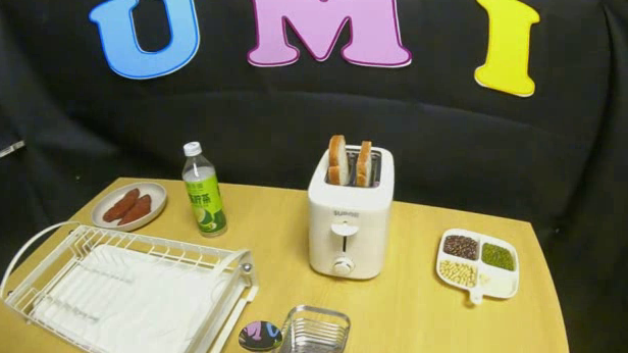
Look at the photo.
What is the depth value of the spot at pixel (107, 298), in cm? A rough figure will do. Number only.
45
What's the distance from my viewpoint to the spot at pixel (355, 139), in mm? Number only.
782
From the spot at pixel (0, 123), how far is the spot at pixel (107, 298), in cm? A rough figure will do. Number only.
90
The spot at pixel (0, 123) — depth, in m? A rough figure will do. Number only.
0.74
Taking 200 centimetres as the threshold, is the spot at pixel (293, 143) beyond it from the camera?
no
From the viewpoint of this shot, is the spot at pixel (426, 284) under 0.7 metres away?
yes
